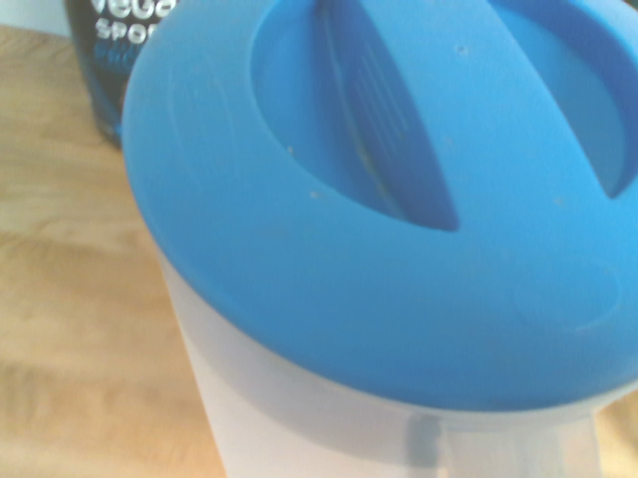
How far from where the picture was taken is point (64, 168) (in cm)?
49.9

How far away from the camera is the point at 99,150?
0.514m

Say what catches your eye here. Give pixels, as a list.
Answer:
- blue lid (379, 198)

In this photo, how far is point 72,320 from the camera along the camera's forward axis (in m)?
0.426

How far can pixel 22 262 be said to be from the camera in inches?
17.59

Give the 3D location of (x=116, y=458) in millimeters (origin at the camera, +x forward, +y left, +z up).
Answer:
(375, 126, -139)

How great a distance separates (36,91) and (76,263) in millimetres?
184

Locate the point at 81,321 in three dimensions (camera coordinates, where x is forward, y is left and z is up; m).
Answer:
(0.427, 0.167, -0.062)

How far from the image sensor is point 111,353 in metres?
0.416

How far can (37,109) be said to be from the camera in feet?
1.733

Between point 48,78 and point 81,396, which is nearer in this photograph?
point 81,396

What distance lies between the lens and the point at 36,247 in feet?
1.494

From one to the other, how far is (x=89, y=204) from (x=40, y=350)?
0.409 ft

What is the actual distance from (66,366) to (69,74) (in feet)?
0.929

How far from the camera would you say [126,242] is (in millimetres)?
468

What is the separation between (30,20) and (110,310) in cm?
31.5

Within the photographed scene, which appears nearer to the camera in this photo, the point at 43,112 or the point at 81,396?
the point at 81,396
